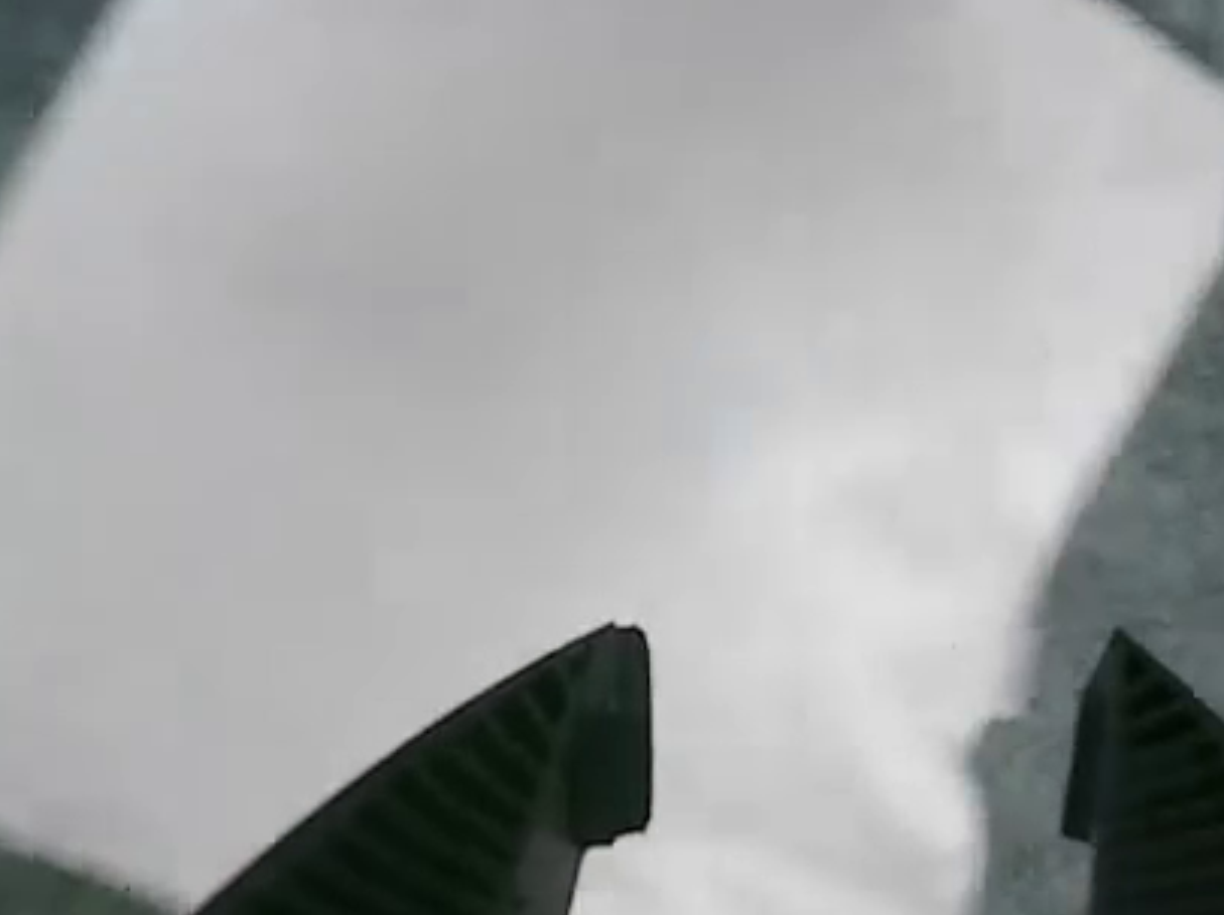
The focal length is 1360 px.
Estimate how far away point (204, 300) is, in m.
0.19
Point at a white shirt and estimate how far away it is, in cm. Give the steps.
Position in the image: (533, 318)
Edge pixels: (23, 161), (1061, 543)
Size in the image = sqrt((1061 - 23)**2 + (543 - 161)**2) = 1106 px
Physical size ~ 16.5 cm
Depth = focal length * physical size / size in the image = 1360 * 16.5 / 1106 = 20.3 cm
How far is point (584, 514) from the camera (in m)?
0.20
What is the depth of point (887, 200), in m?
0.21
